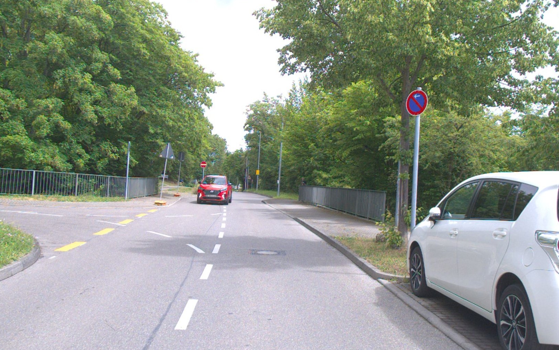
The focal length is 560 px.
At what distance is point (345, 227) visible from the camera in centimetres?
1723

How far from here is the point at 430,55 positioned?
444 inches

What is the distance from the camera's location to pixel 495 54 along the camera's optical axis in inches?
421

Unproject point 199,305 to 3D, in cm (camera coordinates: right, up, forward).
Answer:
(-100, -156, 698)

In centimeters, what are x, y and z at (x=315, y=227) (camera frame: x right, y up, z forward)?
(111, -153, 1716)

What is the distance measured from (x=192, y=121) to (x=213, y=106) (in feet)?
7.31

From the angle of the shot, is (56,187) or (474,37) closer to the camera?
(474,37)

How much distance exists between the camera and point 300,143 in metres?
36.7

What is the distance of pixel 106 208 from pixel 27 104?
6.09 meters

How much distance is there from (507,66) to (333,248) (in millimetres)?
5246

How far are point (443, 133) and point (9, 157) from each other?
18.4 metres

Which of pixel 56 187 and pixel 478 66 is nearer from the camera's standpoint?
pixel 478 66

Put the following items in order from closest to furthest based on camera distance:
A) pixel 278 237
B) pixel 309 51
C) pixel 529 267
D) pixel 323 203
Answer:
1. pixel 529 267
2. pixel 309 51
3. pixel 278 237
4. pixel 323 203

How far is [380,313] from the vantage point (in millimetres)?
6514

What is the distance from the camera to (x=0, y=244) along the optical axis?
30.6ft

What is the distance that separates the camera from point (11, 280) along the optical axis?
26.5ft

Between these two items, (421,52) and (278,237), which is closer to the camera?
(421,52)

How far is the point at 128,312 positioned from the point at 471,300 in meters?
3.83

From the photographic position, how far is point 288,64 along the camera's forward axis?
12.9 metres

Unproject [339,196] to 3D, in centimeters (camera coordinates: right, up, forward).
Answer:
(300, -105, 2792)

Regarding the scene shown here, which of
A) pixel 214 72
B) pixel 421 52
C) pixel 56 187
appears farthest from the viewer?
pixel 214 72

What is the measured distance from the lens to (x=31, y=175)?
89.6 ft

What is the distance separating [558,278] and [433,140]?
15073 millimetres
